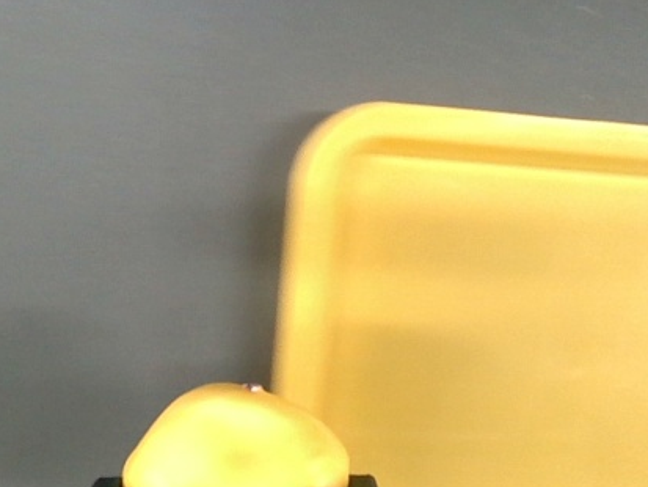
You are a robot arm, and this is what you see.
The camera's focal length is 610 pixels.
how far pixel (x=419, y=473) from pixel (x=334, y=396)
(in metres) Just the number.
0.071
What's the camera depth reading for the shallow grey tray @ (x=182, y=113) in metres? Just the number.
not in frame
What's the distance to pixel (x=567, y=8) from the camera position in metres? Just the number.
0.296
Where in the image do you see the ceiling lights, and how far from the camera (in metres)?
not in this picture
